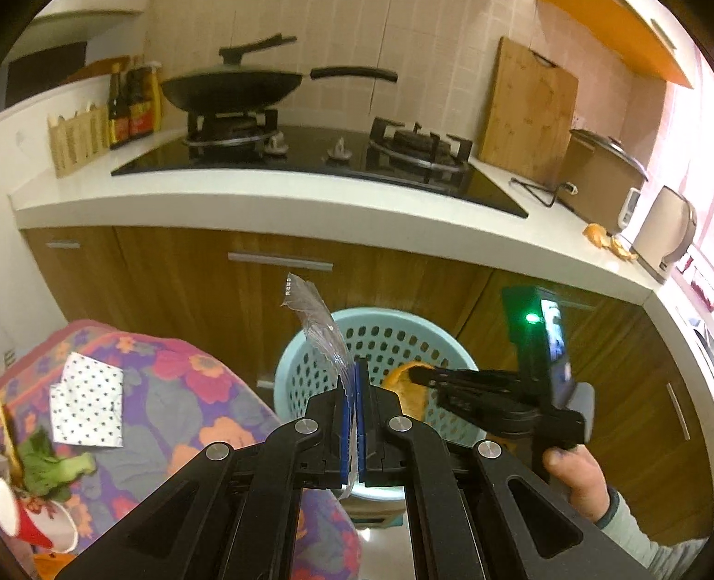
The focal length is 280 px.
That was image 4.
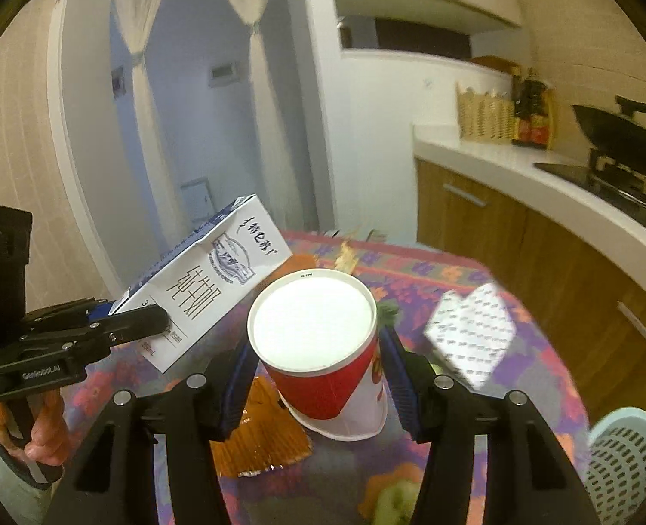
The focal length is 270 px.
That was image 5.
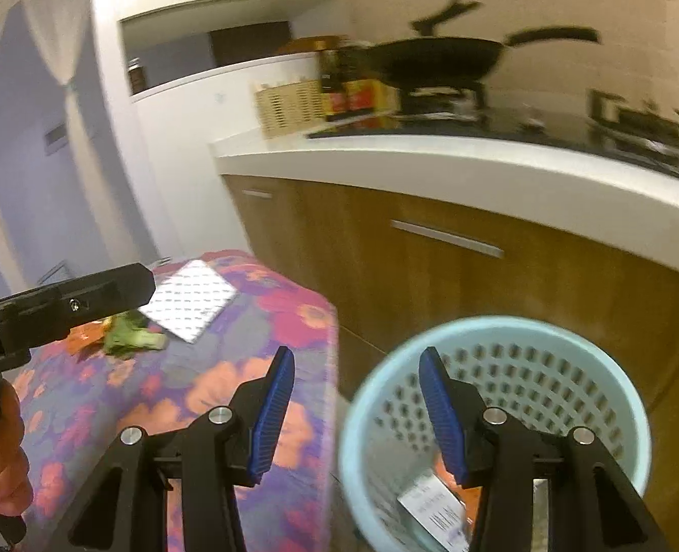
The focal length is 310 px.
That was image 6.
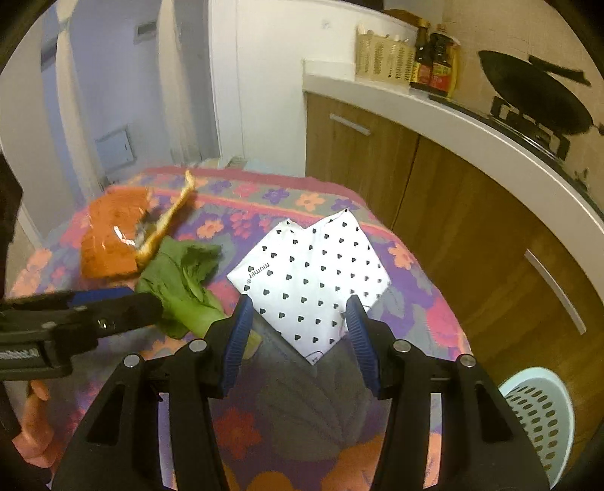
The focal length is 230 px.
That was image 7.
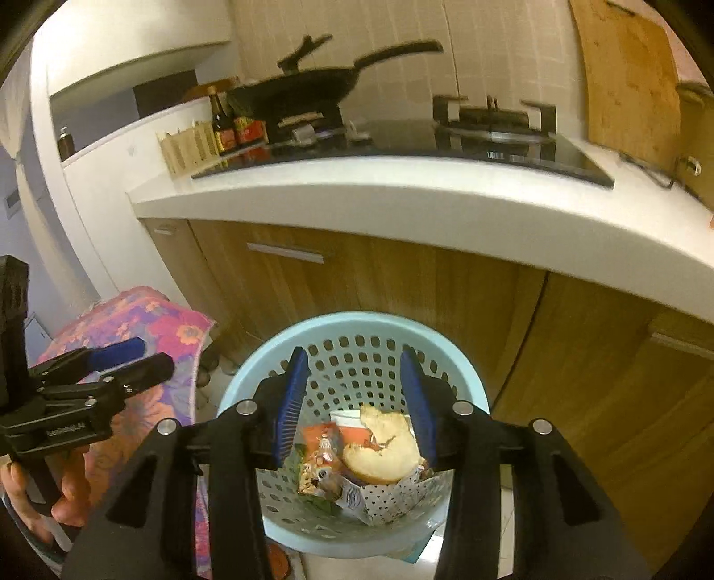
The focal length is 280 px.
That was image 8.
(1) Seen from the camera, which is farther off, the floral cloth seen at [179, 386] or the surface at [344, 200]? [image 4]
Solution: surface at [344, 200]
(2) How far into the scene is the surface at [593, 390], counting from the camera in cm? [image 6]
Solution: 22.2
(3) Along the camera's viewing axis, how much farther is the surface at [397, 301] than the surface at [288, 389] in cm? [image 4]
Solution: 10.3
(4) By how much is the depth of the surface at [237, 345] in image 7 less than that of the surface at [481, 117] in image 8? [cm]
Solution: 24.2
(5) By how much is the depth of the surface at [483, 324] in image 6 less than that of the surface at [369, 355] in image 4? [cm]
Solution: 16.5
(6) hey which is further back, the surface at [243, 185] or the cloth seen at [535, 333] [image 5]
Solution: surface at [243, 185]
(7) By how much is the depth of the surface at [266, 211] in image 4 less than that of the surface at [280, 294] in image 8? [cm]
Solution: 13.7
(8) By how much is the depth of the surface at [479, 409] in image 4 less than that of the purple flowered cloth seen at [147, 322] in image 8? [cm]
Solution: 13.1
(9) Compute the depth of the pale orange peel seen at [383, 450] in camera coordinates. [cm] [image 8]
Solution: 33.2
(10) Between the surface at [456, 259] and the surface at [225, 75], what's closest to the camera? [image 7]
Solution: surface at [456, 259]
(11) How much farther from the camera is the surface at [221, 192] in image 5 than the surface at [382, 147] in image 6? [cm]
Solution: 166.7
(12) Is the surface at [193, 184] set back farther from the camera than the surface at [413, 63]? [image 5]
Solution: yes
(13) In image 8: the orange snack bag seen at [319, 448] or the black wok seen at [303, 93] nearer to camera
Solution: orange snack bag
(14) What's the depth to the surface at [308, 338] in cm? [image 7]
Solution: 12.5
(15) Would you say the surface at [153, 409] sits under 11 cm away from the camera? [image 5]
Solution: yes
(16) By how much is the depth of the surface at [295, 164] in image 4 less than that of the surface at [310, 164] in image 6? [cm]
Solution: 8.4
